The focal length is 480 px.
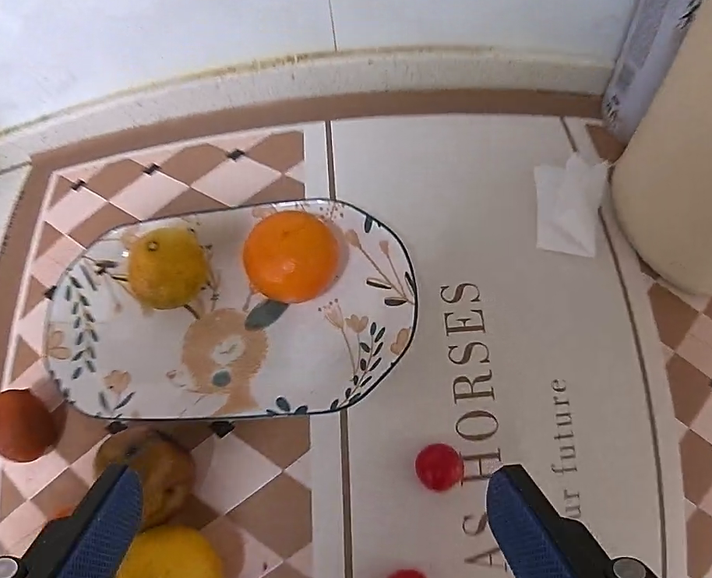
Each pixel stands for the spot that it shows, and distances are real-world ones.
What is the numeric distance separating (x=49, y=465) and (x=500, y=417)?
13.21 inches

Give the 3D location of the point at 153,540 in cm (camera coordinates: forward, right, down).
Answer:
(22.9, -11.4, 14.2)

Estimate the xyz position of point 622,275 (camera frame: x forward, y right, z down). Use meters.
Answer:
(0.347, 0.216, -0.016)

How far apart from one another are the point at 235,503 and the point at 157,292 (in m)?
0.151

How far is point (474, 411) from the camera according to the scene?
1.007 feet

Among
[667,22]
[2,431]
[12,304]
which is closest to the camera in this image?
[2,431]

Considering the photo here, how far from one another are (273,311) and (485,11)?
32.0 cm

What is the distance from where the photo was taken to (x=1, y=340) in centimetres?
34.5

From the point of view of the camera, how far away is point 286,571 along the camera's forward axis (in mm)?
265

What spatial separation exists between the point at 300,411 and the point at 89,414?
14.9 cm

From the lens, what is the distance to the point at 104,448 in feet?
0.816

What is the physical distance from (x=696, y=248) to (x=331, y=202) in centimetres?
28.2

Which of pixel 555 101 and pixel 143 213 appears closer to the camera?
pixel 143 213

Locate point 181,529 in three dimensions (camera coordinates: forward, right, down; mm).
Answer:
(243, -101, 139)

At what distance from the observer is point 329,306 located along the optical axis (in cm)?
33.5

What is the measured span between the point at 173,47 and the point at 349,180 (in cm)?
20.5

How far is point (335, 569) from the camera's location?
0.869 ft

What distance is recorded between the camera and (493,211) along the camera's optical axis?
37.6cm

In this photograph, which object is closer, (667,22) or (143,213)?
(667,22)

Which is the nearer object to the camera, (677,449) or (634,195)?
(677,449)

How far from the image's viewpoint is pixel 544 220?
0.359 metres

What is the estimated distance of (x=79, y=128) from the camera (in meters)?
0.422

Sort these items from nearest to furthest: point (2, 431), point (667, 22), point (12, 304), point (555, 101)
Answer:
point (2, 431)
point (667, 22)
point (12, 304)
point (555, 101)
